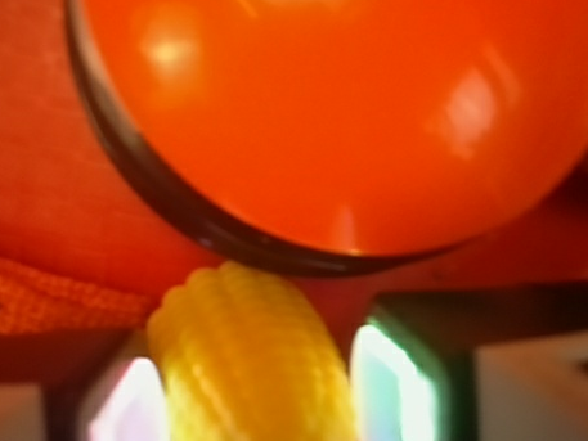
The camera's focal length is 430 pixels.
- The yellow corn cob located at (254, 387) is how far from the camera? Reply in plain English.
- Around 5.4 cm.
- Not the pixel distance, the real one: how far is the yellow corn cob located at (254, 387) from the orange-topped button located at (345, 58)? Reply in plain English.
- About 4.1 cm apart.
- In terms of distance from the camera, does the point at (529, 261) exceed the orange-topped button located at (345, 58)?
- yes
- What distance separates the point at (110, 203) from the camera? Reply in plain English.
- 7.6 cm.
- Estimate depth: the point at (70, 301). Reply in plain English.
- Around 6.9 cm.
